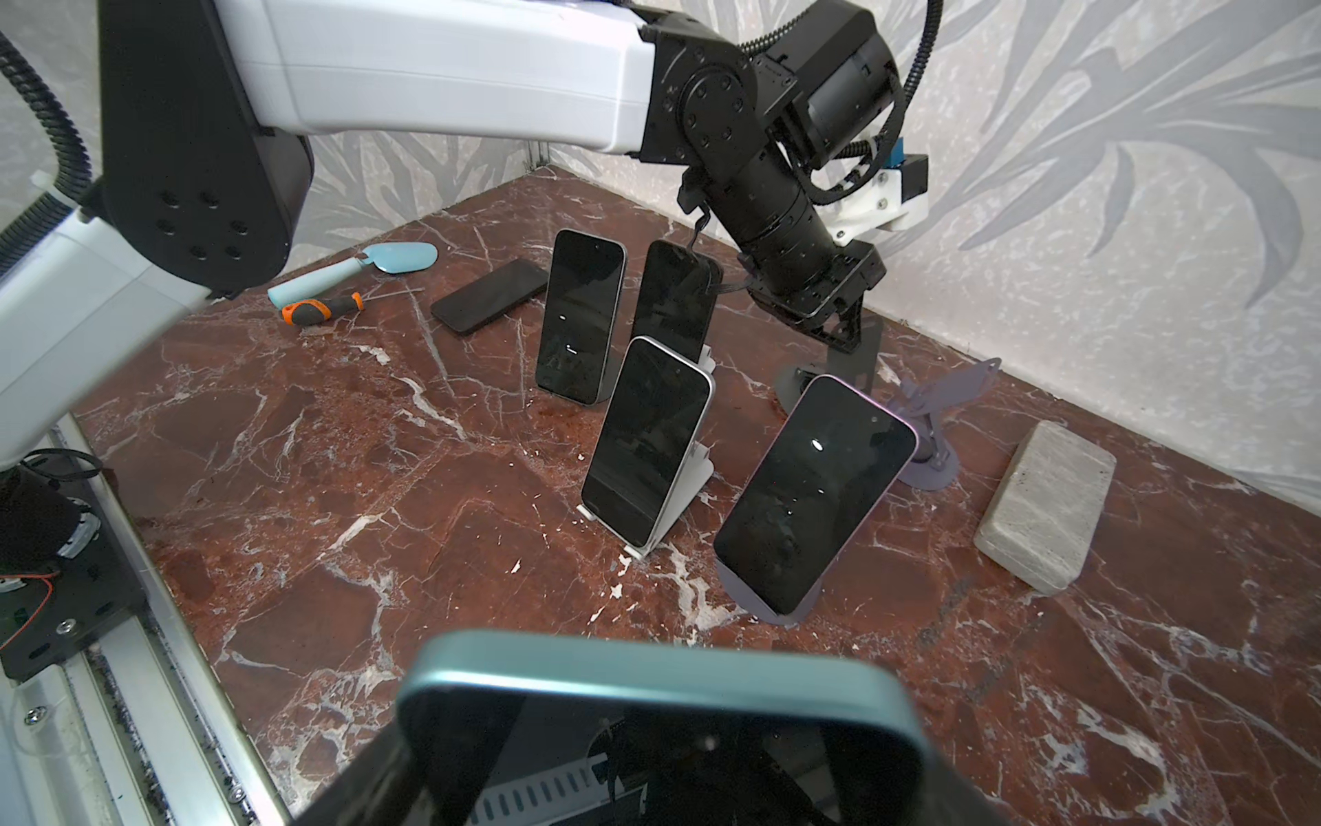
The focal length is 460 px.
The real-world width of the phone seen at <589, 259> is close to 6.9 cm.
